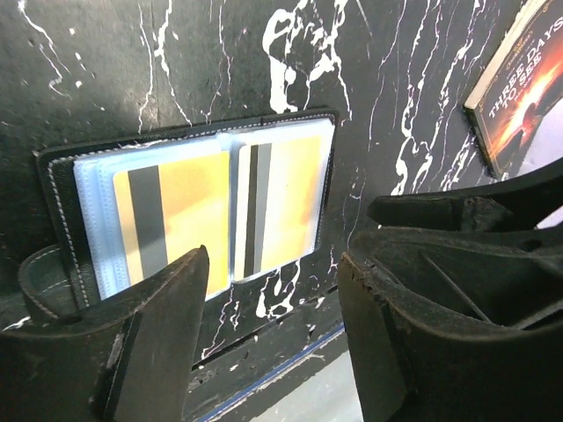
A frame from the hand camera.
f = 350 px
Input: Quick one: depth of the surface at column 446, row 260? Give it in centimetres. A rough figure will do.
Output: 17 cm
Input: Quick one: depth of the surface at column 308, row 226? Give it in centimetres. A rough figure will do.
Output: 23 cm
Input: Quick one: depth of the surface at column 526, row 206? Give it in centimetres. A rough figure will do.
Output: 19 cm
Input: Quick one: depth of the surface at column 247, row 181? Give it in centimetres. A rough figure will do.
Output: 18 cm
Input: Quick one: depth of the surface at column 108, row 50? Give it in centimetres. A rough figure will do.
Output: 12 cm
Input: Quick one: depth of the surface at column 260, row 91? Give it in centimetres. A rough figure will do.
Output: 17 cm
